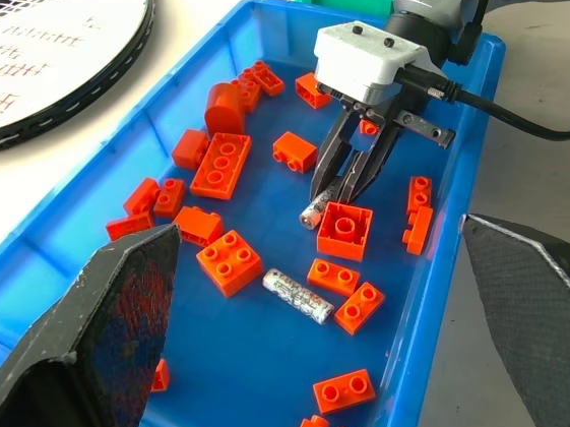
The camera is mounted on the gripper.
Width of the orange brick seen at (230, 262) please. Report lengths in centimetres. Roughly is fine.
3

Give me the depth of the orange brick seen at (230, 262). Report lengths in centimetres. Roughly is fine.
25

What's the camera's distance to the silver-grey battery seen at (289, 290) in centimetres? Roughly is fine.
24

